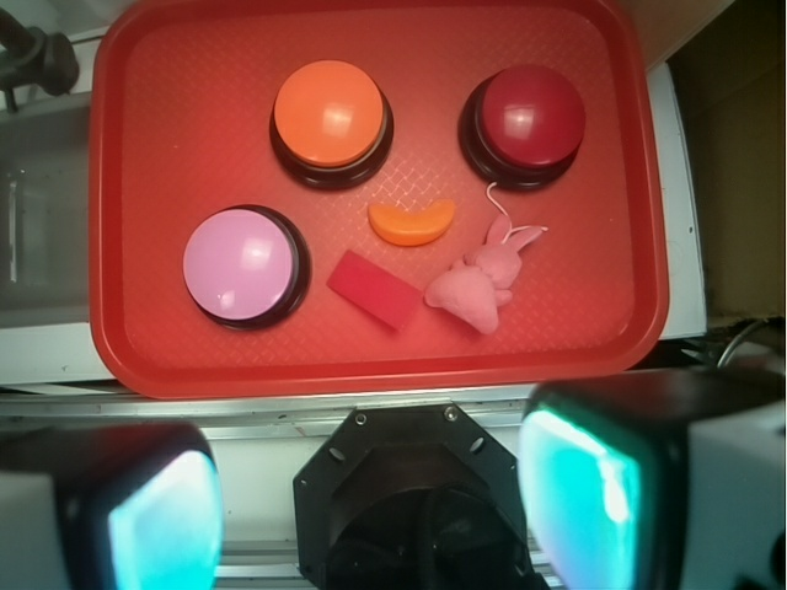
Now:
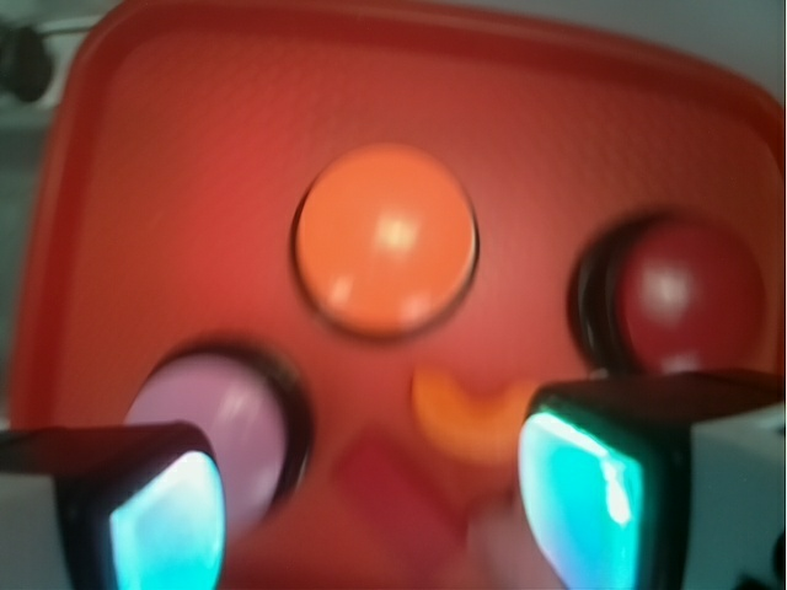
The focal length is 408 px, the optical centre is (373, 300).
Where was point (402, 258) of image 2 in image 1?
[342, 125]
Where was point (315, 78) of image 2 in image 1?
[266, 37]
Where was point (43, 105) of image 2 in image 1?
[77, 90]
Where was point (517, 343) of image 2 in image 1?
[433, 179]
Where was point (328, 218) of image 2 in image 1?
[292, 109]
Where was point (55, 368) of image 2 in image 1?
[120, 263]
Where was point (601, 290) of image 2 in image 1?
[473, 124]
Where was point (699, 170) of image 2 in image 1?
[535, 47]
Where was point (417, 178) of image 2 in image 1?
[342, 76]
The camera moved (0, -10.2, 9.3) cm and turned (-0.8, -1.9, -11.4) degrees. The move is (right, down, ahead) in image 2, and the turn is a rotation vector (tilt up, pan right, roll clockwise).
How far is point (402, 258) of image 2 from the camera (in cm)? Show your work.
Match in image 1: (342, 125)
Lens distortion: small
With the camera's turn undone = (342, 125) rotated by (0.8, 1.9, 11.4) degrees = (391, 117)
Parallax in y = 117 - 258 = -141 px
Pixels from centre = 117 - 300 = -183 px
Depth = (focal length * move down - pixels from centre * move ahead) / parallax = (408 * (-10.2) - (-183) * 9.3) / (-141) = (-4161.6 - (-1701.9)) / (-141) = -2459.7 / (-141) = 17.4 cm
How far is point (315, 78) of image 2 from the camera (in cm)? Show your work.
Match in image 1: (266, 37)
Lens distortion: too large to triangulate
Estimated depth ~ 20.7 cm
